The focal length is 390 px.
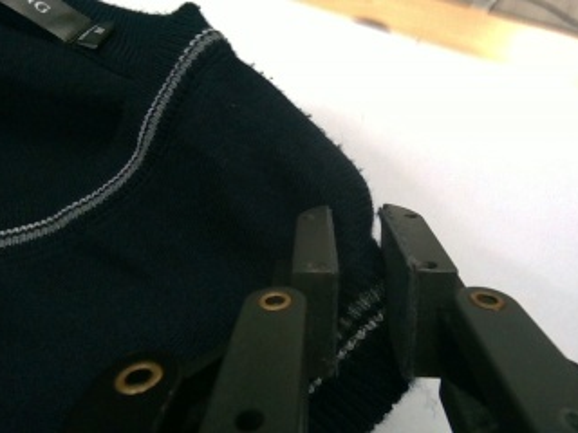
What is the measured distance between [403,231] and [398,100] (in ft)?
0.57

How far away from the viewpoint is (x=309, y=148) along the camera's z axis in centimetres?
13.7

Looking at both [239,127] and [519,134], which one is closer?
[239,127]

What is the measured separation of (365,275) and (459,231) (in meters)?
0.11

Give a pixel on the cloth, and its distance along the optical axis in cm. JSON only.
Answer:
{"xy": [354, 311], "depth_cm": 9.2}

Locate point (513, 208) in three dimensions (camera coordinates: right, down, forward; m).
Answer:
(0.116, -0.004, 0.192)

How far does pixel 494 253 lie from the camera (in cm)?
18.0

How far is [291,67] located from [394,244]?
20.8 cm

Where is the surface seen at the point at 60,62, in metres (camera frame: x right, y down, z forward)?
(-0.097, -0.066, 0.175)

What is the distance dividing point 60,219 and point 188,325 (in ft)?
0.22

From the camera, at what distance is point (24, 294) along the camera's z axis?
12.5 cm

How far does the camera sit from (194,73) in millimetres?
150

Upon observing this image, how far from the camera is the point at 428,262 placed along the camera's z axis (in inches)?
3.01

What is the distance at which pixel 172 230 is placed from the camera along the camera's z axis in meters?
0.14

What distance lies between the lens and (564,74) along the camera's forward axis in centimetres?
27.5

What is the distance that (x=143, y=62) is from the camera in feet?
0.54

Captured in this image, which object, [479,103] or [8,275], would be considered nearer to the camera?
[8,275]

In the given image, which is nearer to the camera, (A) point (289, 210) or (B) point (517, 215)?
(A) point (289, 210)
